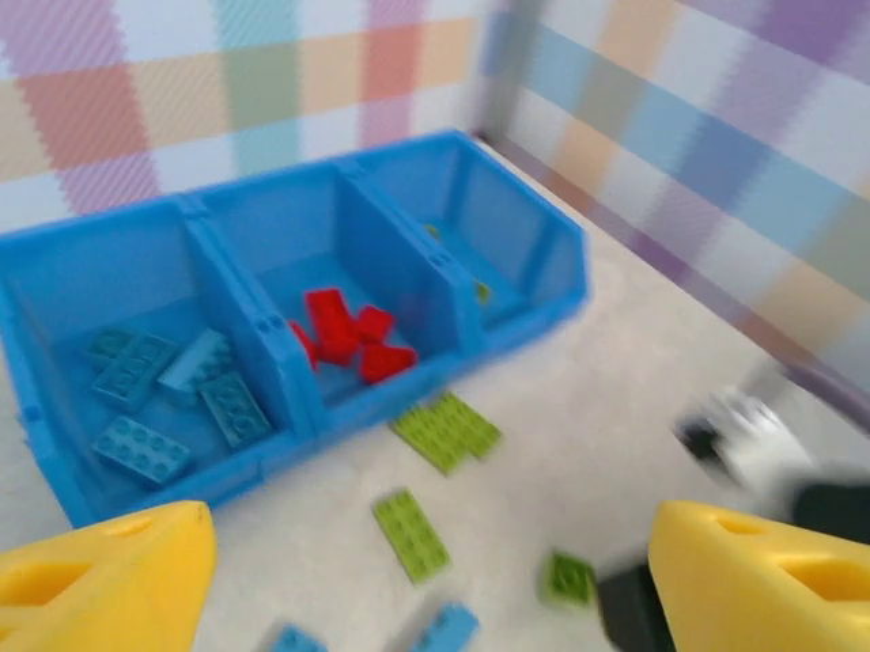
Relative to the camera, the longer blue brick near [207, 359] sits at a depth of 17.3 in.
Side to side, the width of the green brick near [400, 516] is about 1.3 in.
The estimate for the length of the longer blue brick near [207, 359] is 2.6 in.
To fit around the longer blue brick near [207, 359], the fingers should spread 1.2 in.
